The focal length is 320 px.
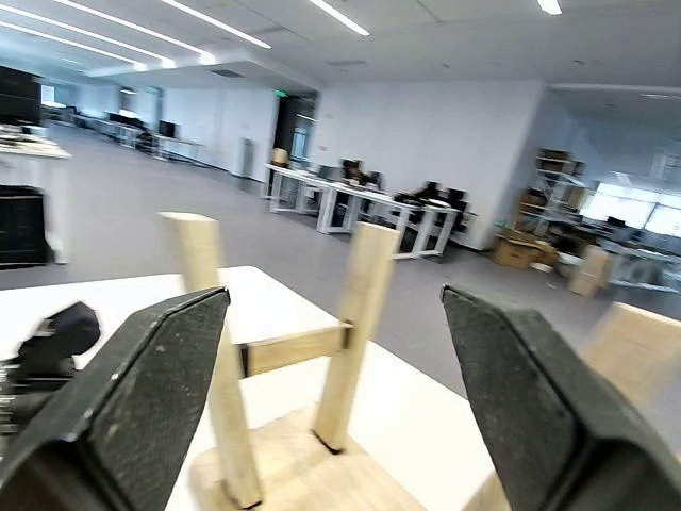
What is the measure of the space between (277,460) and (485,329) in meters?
0.296

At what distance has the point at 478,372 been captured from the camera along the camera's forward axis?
0.266 feet

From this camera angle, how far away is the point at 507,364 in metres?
0.067

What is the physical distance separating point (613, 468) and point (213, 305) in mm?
91

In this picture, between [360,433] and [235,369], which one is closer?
[235,369]

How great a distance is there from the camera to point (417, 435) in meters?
0.372

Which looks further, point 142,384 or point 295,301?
point 295,301

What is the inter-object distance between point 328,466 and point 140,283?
1.619 feet

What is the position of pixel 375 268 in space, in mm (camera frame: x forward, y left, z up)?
(252, -30, 5)

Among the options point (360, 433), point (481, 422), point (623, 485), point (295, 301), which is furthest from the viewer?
point (295, 301)

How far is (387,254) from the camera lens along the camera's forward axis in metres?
0.251

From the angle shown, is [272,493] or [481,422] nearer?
[481,422]

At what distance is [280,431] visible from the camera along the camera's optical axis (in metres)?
0.338

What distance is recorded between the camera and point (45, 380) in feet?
0.817

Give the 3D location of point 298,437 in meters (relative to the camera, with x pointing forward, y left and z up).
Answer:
(0.336, 0.040, -0.167)

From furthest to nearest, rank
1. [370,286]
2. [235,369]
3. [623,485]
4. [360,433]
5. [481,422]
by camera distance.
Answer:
[360,433] > [370,286] > [235,369] > [481,422] > [623,485]

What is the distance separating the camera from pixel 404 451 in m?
0.347

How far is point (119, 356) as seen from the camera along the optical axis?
0.198 feet

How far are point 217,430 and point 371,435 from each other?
199 mm

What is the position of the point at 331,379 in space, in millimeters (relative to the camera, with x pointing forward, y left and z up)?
(295, 5, -95)

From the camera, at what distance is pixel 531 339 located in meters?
0.064

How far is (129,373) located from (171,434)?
0.022 metres

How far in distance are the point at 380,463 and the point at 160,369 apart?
1.051 ft
